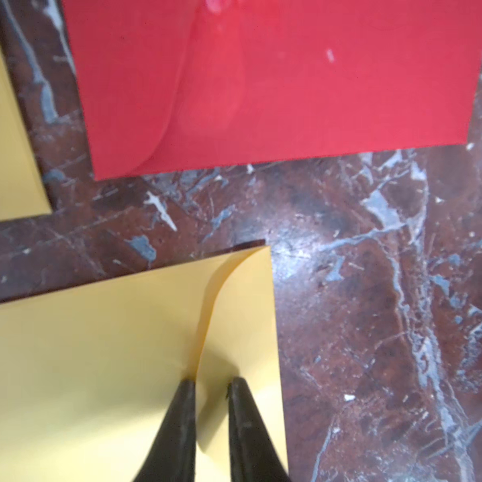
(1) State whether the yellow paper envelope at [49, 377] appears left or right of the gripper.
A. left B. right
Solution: A.
